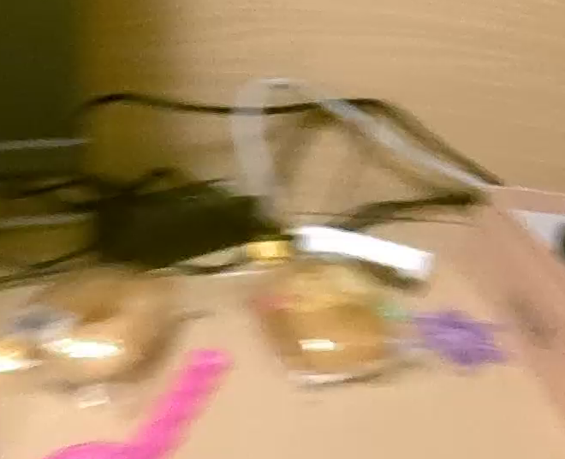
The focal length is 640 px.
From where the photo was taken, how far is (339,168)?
1.614 ft

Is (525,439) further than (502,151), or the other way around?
(502,151)

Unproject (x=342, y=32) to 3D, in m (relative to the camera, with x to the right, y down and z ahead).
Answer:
(0.046, -0.145, 0.455)

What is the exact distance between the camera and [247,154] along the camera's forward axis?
0.477 metres

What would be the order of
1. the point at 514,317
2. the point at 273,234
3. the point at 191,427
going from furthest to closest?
the point at 273,234 > the point at 514,317 > the point at 191,427

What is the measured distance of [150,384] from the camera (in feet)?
0.840

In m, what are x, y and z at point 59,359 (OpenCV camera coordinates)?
(-0.097, 0.055, 0.264)

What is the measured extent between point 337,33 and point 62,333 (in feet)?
0.969

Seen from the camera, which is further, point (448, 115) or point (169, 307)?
point (448, 115)

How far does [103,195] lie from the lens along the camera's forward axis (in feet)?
1.270

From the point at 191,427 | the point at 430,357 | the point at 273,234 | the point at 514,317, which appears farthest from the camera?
the point at 273,234

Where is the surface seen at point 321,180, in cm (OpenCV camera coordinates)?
(3.0, -3.8, 49.2)

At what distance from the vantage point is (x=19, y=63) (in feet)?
0.967

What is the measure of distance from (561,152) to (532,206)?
5.38 inches

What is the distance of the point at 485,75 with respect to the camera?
0.479 meters

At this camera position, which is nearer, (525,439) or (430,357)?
(525,439)

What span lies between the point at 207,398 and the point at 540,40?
0.394 m

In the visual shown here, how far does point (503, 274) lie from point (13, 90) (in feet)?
0.943

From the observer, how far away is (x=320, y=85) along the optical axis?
1.534 feet

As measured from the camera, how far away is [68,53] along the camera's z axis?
0.976ft

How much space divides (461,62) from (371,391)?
304mm

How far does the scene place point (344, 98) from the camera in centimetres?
47.3
